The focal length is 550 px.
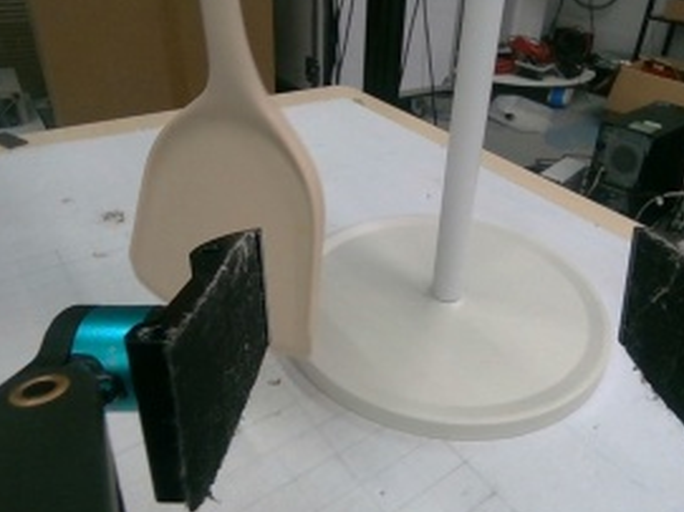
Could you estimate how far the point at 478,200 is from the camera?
0.490 meters

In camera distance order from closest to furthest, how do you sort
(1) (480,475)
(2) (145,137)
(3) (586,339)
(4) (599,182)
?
(1) (480,475)
(3) (586,339)
(2) (145,137)
(4) (599,182)

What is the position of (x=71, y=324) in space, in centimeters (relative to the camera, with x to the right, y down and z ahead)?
(-3.7, 0.9, 7.9)

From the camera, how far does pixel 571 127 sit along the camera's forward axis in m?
2.574

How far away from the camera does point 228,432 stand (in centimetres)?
8.5

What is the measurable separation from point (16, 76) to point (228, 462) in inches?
95.68

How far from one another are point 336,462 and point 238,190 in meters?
0.136

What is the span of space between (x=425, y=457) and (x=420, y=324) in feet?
0.287

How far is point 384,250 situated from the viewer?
39.7 centimetres

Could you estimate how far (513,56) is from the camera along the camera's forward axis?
2843 millimetres

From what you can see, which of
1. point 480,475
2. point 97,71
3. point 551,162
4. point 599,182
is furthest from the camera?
point 551,162

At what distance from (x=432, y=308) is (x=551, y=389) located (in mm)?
88

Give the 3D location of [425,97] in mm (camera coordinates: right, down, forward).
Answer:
(410, -776, 2633)

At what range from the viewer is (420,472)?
0.258 meters

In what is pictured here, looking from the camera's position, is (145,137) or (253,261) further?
(145,137)

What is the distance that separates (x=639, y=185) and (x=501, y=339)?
1.510 m

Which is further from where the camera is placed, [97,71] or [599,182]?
[97,71]

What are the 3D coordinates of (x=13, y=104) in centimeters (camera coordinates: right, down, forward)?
(-127.5, -59.4, 223.5)

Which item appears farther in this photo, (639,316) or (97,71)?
(97,71)

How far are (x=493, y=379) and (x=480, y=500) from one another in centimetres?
6.7

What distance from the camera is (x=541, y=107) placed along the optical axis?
276.0 centimetres

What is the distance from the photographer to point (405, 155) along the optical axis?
57.4 cm

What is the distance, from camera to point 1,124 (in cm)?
226.7
